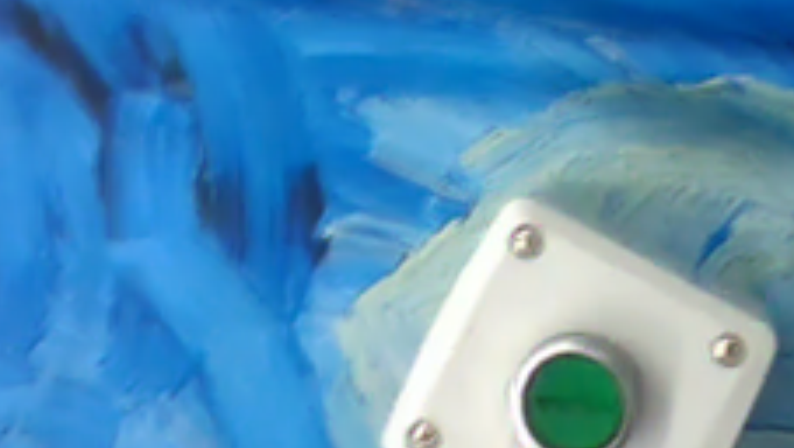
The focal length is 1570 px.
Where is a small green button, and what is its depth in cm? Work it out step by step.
Position in the image: (571, 390)
Edges: (522, 407), (627, 407)
Apparent size = 627 − 522 = 105 px
Actual size ≈ 2.3 cm
Distance = focal length × actual size / apparent size = 1570 × 2.3 / 105 = 34.4 cm
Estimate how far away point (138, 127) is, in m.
0.430
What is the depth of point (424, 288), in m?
0.425
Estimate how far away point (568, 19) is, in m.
0.422
